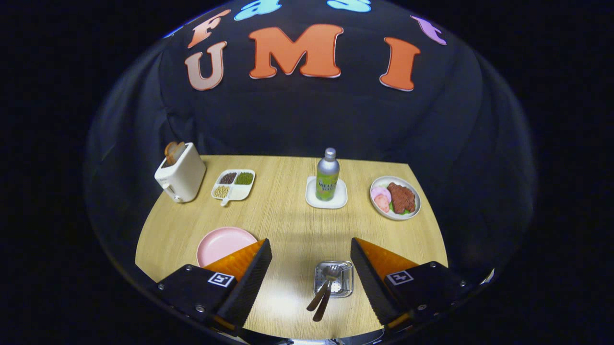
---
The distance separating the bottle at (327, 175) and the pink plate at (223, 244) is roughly 36.2 cm.
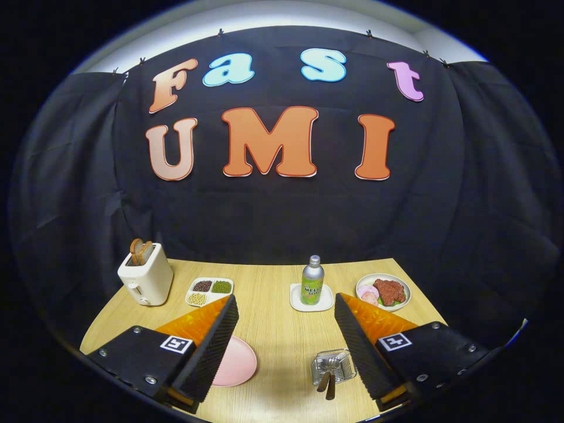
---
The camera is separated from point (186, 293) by 55.1 cm.
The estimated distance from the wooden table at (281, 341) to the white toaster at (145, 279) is 42.7 cm.
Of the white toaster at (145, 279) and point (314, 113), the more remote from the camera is point (314, 113).
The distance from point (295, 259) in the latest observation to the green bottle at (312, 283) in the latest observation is 39.7 cm.
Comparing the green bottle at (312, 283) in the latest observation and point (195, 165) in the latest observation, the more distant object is point (195, 165) in the latest observation.
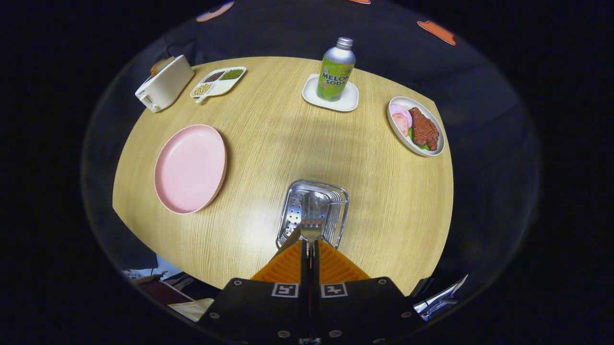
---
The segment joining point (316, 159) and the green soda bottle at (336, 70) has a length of 20.5 cm.
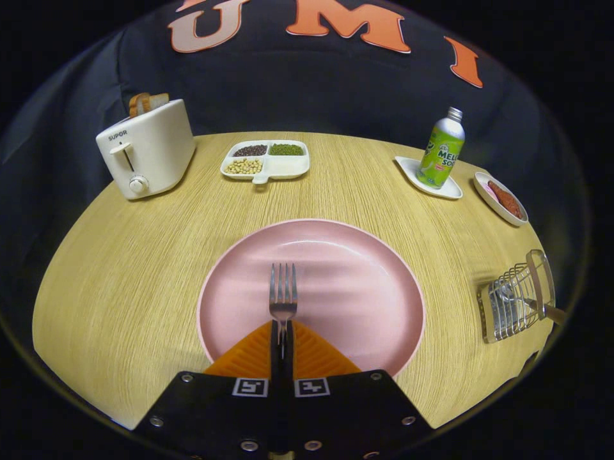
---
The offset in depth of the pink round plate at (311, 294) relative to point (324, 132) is -42.6 cm.
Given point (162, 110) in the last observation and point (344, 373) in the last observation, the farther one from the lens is point (162, 110) in the last observation.
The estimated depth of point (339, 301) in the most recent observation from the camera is 18.4 cm.
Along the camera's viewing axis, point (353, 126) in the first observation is 63.8 cm out.
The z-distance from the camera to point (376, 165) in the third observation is 30.0 cm.
